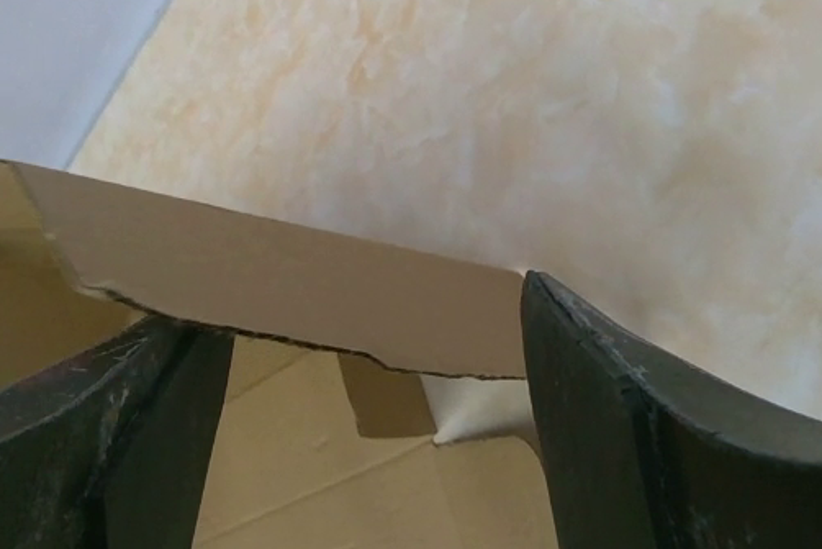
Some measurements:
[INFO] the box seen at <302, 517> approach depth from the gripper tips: 14 millimeters
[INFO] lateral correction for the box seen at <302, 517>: 39 millimeters to the left
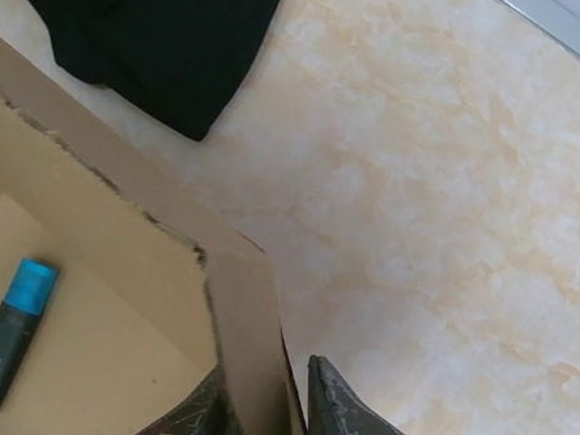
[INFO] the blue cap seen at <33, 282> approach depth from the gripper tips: 166 millimeters
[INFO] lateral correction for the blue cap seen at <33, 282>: 165 millimeters to the left
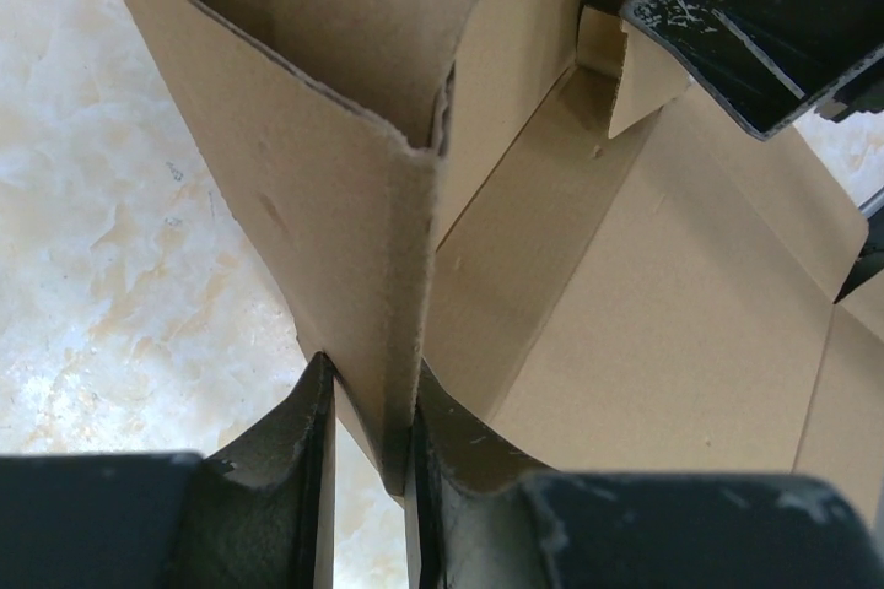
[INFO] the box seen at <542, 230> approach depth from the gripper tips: 105 millimeters
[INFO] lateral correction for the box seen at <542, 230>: 81 millimeters to the right
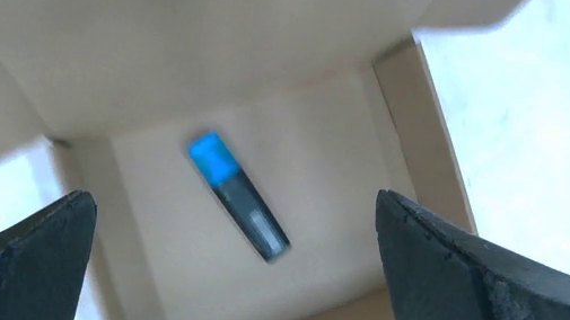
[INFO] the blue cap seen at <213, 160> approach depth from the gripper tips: 137 millimeters
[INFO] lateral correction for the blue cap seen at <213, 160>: 15 millimeters to the left
